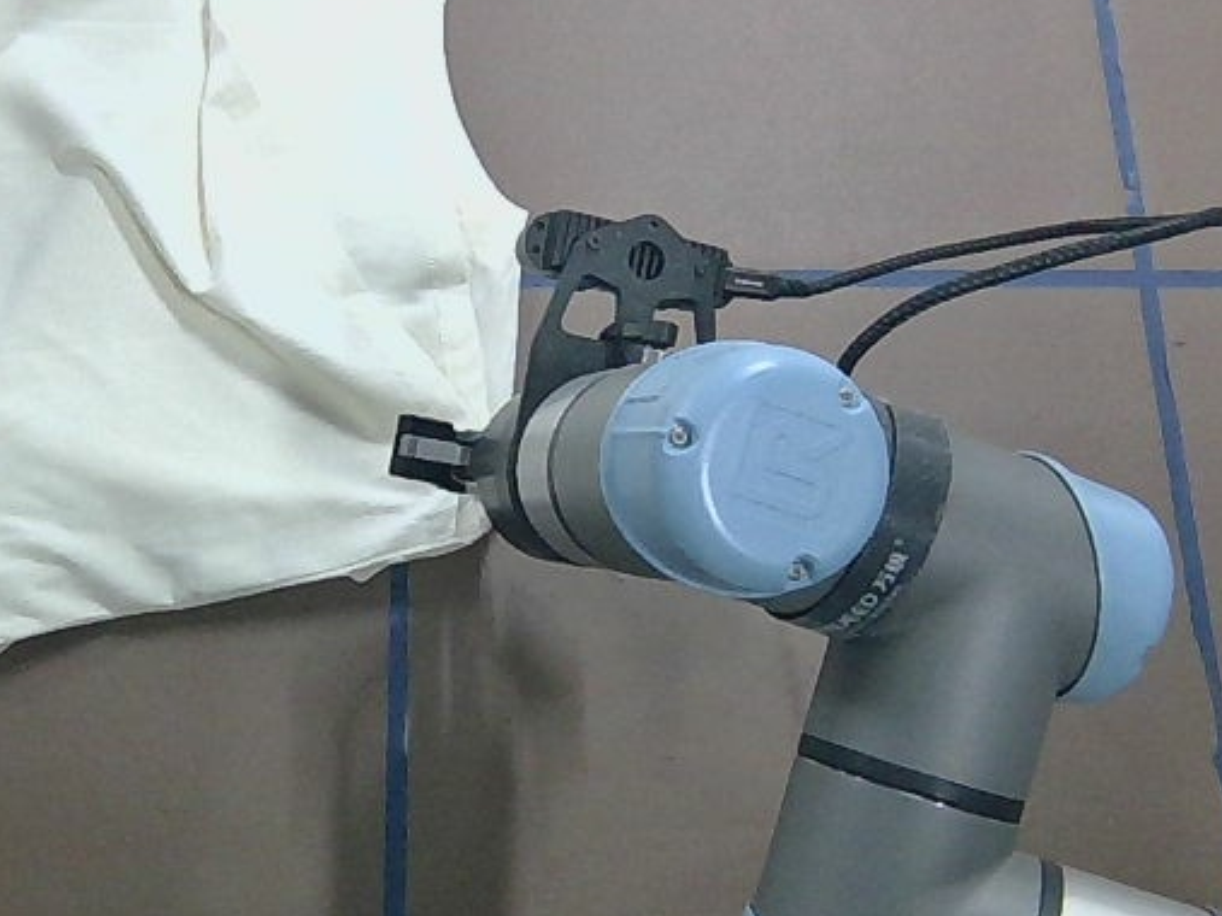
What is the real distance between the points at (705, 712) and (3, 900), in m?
0.344
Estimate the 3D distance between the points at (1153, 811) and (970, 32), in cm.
44.4
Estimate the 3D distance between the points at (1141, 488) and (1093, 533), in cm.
34.8
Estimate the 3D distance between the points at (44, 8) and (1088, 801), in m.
0.685
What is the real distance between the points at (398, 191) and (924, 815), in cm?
48.7
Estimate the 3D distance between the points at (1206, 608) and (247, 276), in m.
0.508
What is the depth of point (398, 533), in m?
0.824
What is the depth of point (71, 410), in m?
0.845
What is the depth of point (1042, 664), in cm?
53.9
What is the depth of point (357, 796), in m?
0.799
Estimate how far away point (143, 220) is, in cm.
89.3
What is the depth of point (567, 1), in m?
0.970
